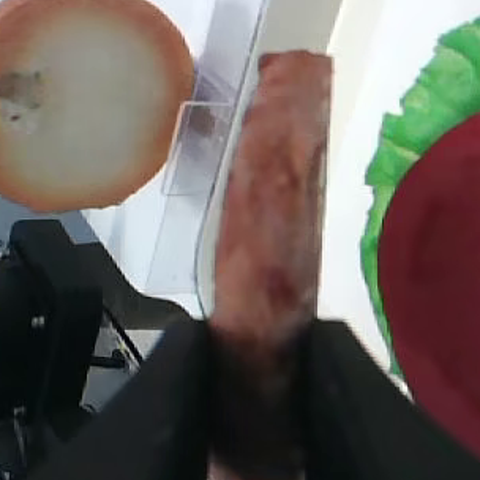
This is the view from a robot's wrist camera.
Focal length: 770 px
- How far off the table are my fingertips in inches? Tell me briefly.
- To bring its tips level with the table, the hand must descend 4.1 inches.
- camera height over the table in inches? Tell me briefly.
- The camera is 6.8 inches above the table.
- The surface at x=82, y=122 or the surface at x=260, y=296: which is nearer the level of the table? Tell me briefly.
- Of the surface at x=82, y=122 and the surface at x=260, y=296, the surface at x=82, y=122 is lower.
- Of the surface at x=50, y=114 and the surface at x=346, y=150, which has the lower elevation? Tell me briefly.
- Of the surface at x=50, y=114 and the surface at x=346, y=150, the surface at x=346, y=150 is lower.
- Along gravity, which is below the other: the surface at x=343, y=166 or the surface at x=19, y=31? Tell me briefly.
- Of the surface at x=343, y=166 and the surface at x=19, y=31, the surface at x=343, y=166 is lower.
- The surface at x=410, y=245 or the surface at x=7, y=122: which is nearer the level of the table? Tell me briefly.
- The one that's lower is the surface at x=410, y=245.
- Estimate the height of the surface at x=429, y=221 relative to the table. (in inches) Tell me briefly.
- Relative to the table, the height of the surface at x=429, y=221 is 1.3 inches.
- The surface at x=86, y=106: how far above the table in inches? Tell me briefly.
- Relative to the table, the height of the surface at x=86, y=106 is 2.1 inches.
